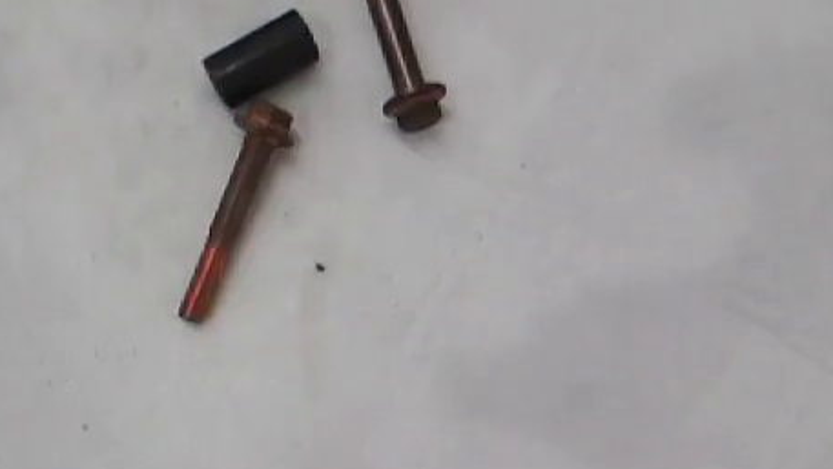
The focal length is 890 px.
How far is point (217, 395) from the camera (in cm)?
29.2
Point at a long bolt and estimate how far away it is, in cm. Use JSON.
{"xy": [416, 104], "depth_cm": 27.3}
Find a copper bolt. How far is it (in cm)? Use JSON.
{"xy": [267, 123], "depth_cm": 27.4}
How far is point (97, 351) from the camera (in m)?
0.29
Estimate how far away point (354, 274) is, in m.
0.29
